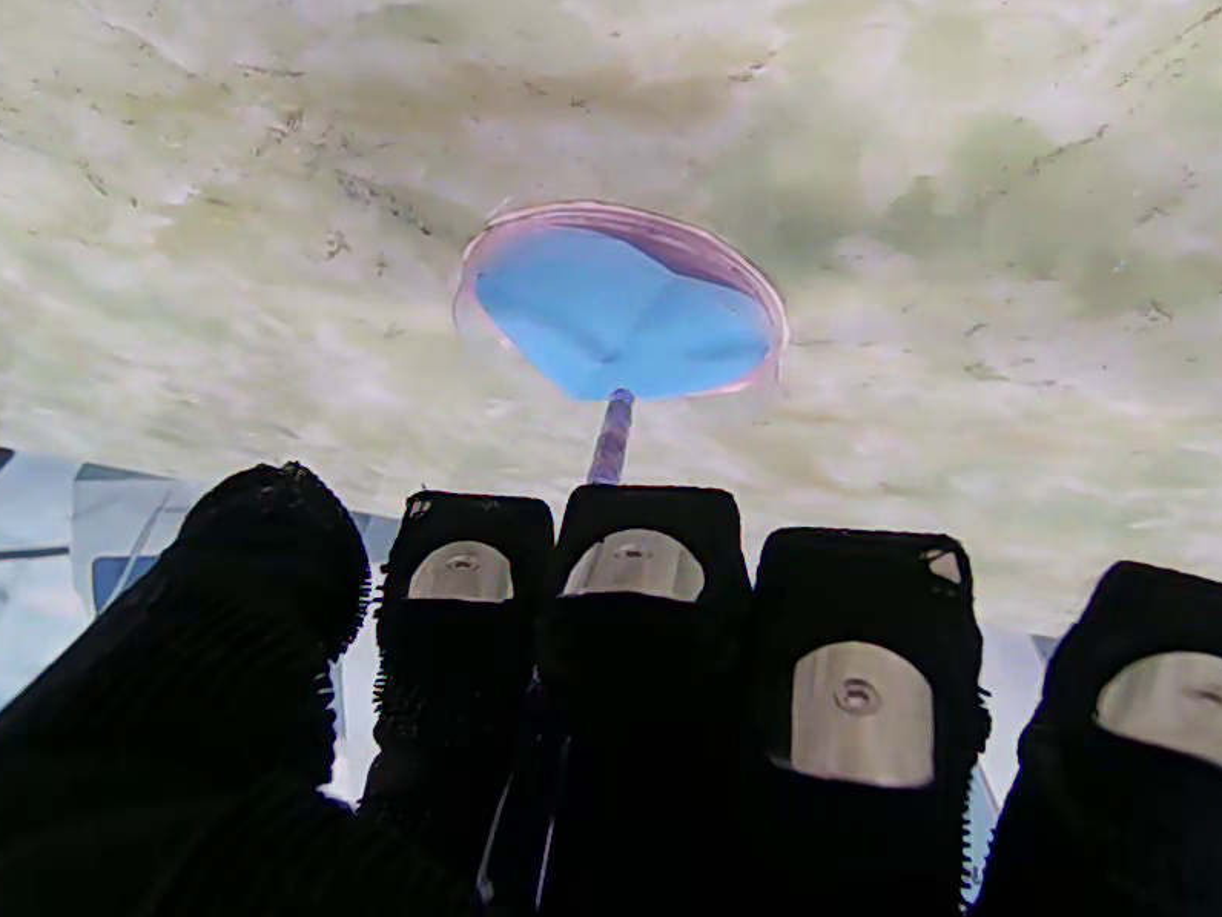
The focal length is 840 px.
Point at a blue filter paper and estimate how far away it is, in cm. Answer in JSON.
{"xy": [617, 324], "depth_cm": 21.7}
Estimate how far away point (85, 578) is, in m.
0.56
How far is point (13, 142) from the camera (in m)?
0.20
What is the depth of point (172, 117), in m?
0.18
